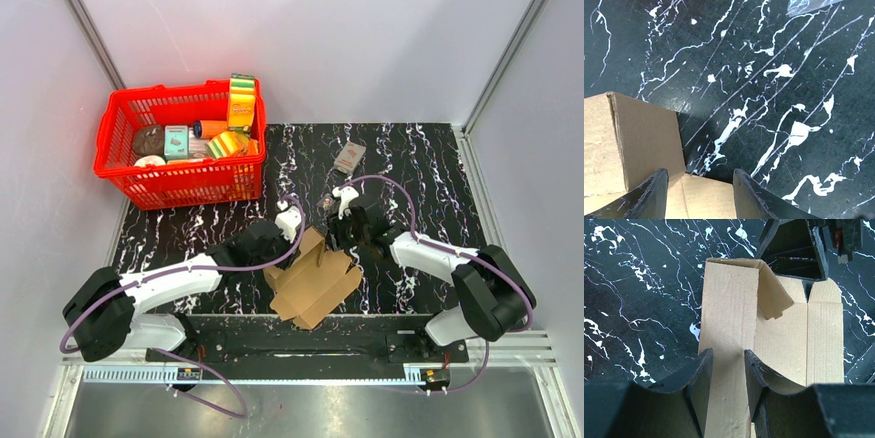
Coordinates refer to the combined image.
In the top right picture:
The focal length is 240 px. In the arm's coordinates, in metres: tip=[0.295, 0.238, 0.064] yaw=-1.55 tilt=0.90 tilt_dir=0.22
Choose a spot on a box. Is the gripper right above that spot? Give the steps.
Box: at (648, 135)
Going straight down, the gripper lands at: (716, 168)
Offset right in the image ~ -0.030 m
Offset up in the image ~ 0.025 m
Image right, in the arm's axes = (cos(yaw), sin(yaw)) = (cos(-1.55), sin(-1.55)) = (0.021, -1.000)
Image up, in the arm's axes = (-sin(yaw), cos(yaw)) = (1.000, 0.021)
Move = offset right * image right + offset up * image up = -0.030 * (0.021, -1.000) + 0.025 * (1.000, 0.021) = (0.024, 0.031) m
Goal = tip + move = (0.295, 0.238) + (0.024, 0.031) = (0.319, 0.269) m
Length of the move = sqrt(0.024**2 + 0.031**2) = 0.039 m
Lined up (within 0.02 m)? 0.039 >= 0.02, so no
